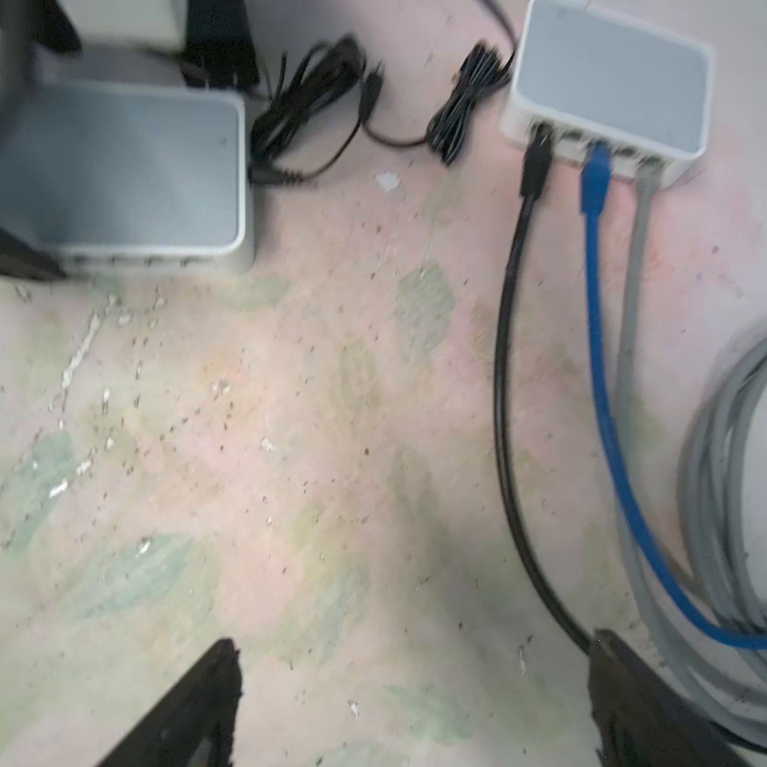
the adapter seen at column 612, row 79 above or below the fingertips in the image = above
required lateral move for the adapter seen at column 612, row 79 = right
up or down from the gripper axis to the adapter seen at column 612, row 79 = up
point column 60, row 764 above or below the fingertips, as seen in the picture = below
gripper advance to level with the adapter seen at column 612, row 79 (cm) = 21
